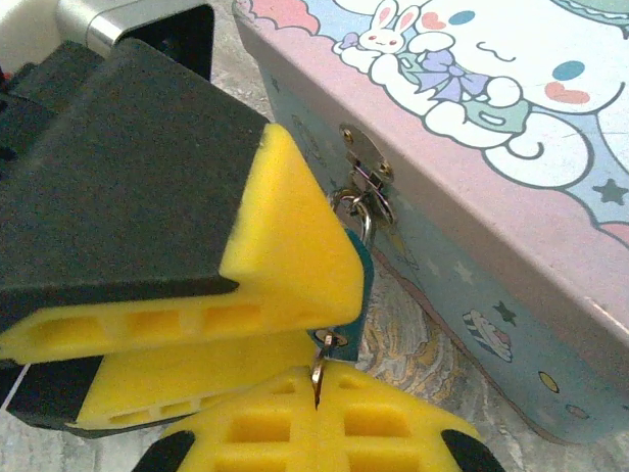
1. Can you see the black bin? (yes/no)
no
2. Estimate the camera's range to the thin key. [millimetres] Leave out the unit. It may not be in the frame, in which case answer "missing".
91
3. Locate the cartoon tin with one point. It may not be in the frame, in which case answer "missing".
[475, 144]
4. Which one is closer up, the surface at [602, 37] or the surface at [268, 153]?
surface at [268, 153]
